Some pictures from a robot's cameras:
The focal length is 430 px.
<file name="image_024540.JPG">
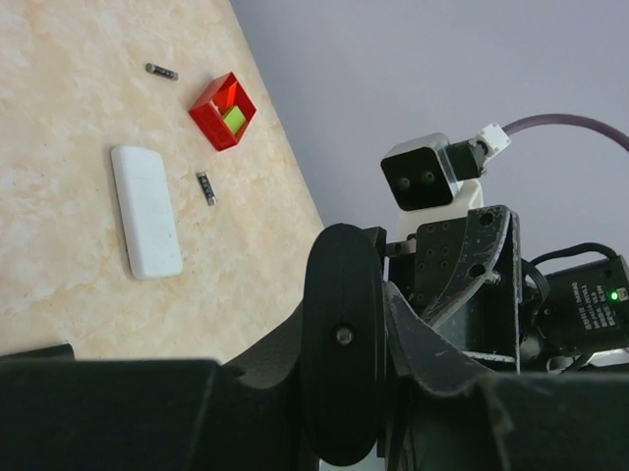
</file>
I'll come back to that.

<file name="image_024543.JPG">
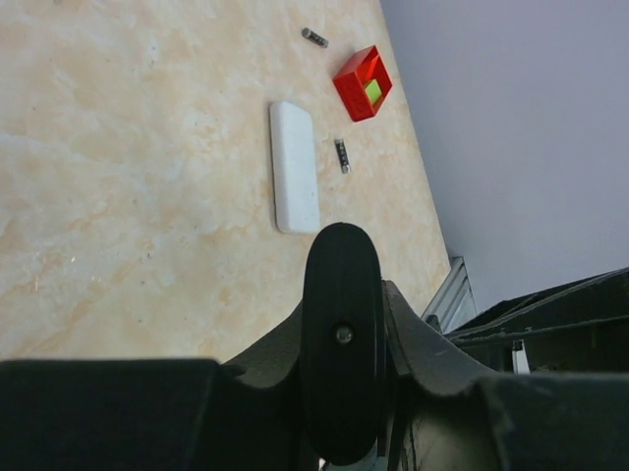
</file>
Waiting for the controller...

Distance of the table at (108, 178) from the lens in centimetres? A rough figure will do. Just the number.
30
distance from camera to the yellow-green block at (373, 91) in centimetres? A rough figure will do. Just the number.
58
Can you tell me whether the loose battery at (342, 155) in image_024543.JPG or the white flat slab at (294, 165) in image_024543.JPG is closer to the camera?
white flat slab
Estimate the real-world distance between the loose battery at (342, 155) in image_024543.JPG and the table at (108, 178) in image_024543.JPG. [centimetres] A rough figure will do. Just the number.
30
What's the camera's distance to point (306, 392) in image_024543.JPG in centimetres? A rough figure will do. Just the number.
8
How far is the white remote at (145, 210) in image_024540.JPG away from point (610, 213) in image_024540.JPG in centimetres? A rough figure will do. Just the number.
73
